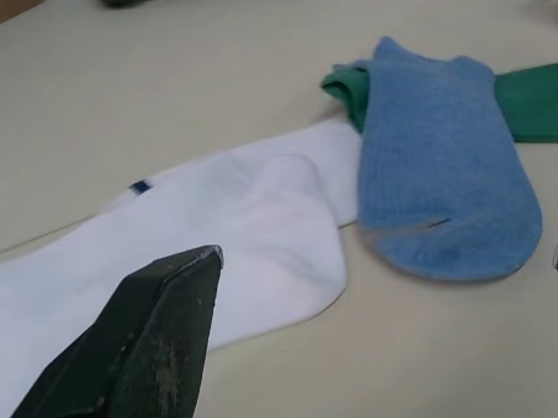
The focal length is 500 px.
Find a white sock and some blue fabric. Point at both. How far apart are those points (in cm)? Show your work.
White sock: pixel (330, 142), depth ≈ 27.0 cm
Blue fabric: pixel (449, 206), depth ≈ 22.2 cm
Gap across the image ≈ 6.5 cm
Depth gap = 27.0 - 22.2 = 4.8 cm
Total distance = √(gap across the image² + depth gap²) = √(6.5² + 4.8²) = 8.1 cm
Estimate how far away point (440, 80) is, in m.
0.30
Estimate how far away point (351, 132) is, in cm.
27.7
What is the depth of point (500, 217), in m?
0.22
